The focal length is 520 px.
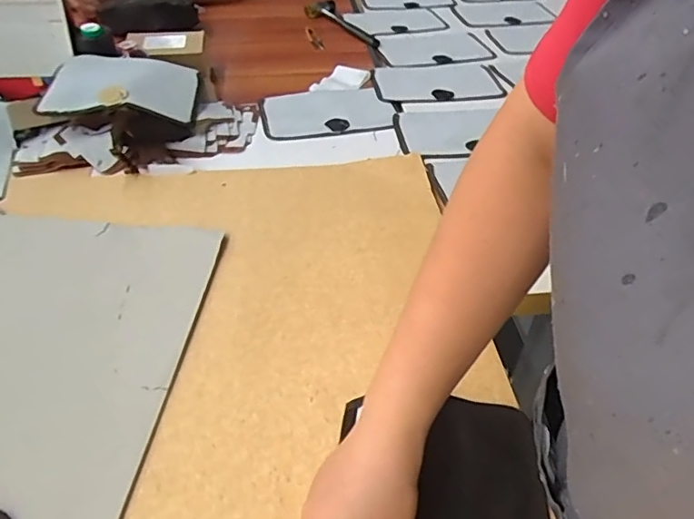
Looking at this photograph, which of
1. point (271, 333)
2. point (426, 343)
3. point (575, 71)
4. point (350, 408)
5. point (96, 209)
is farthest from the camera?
point (96, 209)

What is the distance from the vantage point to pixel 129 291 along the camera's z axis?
1.762ft

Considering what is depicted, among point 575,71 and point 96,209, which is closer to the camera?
point 575,71

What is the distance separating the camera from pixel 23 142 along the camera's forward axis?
0.726 meters

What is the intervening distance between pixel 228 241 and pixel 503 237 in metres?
0.369

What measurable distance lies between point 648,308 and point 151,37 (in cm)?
89.9

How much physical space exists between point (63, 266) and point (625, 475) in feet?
1.810

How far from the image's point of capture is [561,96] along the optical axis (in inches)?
8.79

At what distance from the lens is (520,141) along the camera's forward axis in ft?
1.029

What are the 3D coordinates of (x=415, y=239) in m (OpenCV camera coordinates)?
(0.079, -0.023, 0.598)

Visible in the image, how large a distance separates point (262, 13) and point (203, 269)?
2.579ft

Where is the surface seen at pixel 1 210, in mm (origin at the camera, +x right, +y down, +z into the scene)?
(-416, -59, 623)

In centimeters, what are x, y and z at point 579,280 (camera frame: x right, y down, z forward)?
(8.3, 0.8, 18.6)

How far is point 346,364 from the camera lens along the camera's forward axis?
1.571 ft

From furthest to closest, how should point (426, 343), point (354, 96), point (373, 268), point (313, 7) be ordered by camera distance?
point (313, 7) > point (354, 96) > point (373, 268) > point (426, 343)

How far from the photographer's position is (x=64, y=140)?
0.712m

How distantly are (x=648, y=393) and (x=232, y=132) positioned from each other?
704mm

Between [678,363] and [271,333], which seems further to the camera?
[271,333]

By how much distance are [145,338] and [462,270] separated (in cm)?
32.9

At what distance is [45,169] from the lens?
0.695 m

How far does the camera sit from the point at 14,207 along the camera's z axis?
0.631 metres

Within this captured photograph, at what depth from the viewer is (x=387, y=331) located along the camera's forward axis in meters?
0.504

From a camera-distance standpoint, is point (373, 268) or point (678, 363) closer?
point (678, 363)
